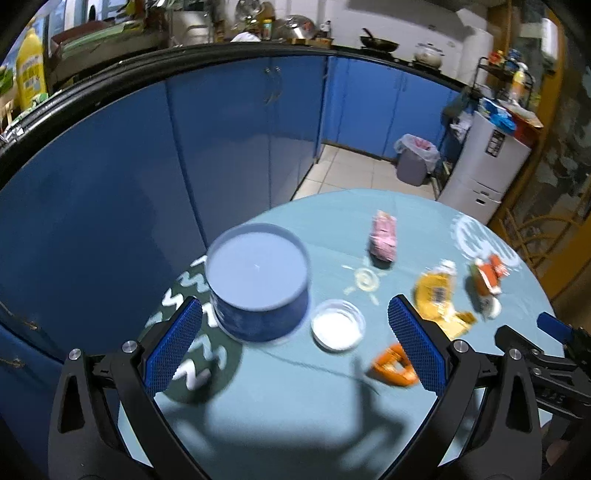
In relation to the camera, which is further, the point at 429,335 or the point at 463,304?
the point at 463,304

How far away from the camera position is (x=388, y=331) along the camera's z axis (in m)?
0.168

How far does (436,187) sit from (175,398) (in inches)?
68.06

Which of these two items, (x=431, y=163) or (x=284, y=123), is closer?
(x=284, y=123)

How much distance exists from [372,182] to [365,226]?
50.68 inches

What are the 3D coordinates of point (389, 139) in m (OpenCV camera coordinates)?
(0.704, -0.732, 1.479)

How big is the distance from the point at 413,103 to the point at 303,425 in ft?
5.645

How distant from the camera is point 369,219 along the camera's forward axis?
0.260m

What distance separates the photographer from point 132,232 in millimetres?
270

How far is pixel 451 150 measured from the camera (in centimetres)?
119.6

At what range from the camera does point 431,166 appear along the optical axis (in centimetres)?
128.9

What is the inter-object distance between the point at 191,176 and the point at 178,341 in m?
0.363

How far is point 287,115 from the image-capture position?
2.446 ft

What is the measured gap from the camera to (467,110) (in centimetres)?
100.9

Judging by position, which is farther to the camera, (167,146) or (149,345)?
(167,146)

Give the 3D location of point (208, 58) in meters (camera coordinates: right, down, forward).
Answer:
(-0.148, -0.308, 0.281)

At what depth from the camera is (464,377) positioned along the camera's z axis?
0.047m
